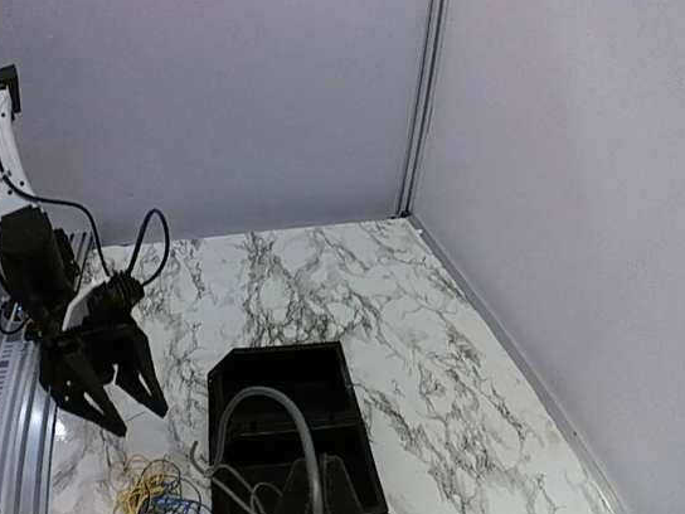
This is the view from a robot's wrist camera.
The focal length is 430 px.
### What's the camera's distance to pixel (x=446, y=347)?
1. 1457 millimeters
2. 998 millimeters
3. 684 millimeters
3

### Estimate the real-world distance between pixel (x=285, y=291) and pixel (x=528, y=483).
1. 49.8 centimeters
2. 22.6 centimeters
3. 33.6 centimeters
1

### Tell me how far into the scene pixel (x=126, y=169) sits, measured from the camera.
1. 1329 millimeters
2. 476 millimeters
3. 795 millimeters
3

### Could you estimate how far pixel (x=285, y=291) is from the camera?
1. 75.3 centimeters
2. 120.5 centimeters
1

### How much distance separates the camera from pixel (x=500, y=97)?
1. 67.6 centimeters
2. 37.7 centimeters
1

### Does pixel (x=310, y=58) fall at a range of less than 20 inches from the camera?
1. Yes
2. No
2

